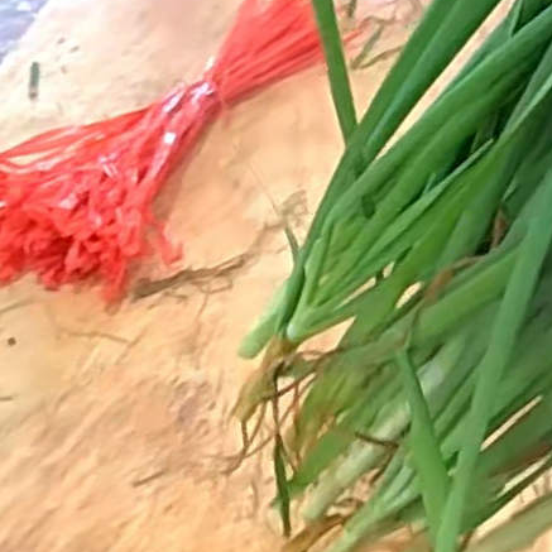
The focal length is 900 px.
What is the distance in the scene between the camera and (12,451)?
434mm

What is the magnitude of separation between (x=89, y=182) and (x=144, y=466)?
18.4 cm

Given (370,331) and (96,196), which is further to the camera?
(96,196)

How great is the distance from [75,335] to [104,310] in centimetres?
2.3

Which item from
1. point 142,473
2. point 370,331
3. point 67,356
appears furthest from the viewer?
point 67,356

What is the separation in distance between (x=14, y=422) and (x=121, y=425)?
0.180 feet

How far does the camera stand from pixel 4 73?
0.718 metres

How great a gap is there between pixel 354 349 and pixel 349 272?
2.1 cm

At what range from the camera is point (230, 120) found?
630 mm

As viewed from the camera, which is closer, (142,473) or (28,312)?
(142,473)

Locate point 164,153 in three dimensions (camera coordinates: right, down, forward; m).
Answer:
(-0.069, -0.076, 0.574)

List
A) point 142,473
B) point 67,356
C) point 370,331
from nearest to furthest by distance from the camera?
point 370,331, point 142,473, point 67,356

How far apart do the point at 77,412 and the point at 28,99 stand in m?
0.319

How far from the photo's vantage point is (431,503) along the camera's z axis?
0.202m

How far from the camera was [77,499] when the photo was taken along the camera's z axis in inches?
16.12

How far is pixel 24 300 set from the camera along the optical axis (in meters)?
0.512

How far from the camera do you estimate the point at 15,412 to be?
453 millimetres

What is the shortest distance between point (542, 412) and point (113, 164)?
396mm

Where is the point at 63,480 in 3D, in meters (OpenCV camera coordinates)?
(-0.100, 0.097, 0.419)

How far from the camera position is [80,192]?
0.519 m

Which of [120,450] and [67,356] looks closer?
[120,450]

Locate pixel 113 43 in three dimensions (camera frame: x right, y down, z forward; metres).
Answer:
(-0.130, -0.183, 0.742)

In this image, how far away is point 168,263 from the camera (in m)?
0.530
